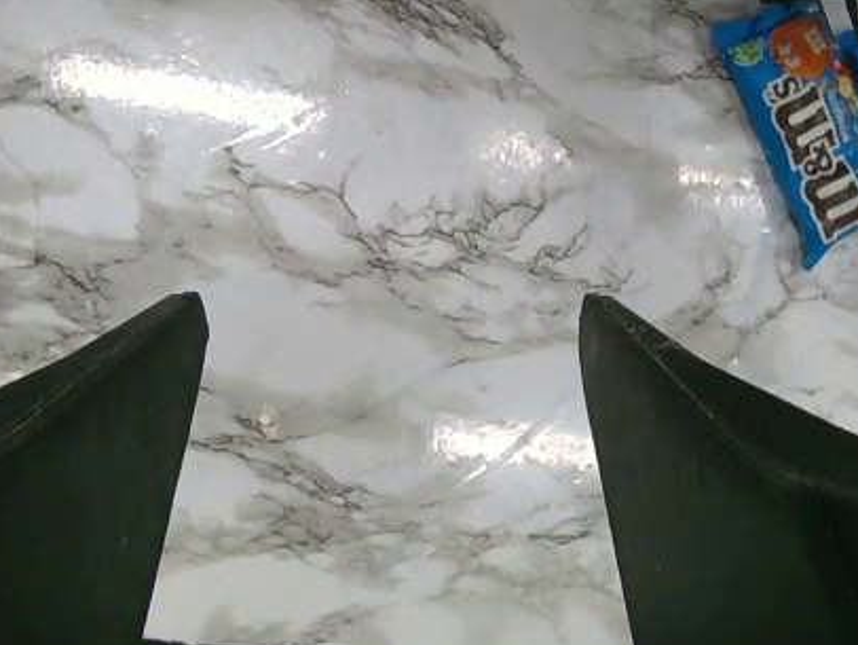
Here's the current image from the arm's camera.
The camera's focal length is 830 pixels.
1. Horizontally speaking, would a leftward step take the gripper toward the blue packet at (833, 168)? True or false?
False.
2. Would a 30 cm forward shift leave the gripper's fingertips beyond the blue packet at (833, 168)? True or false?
True.
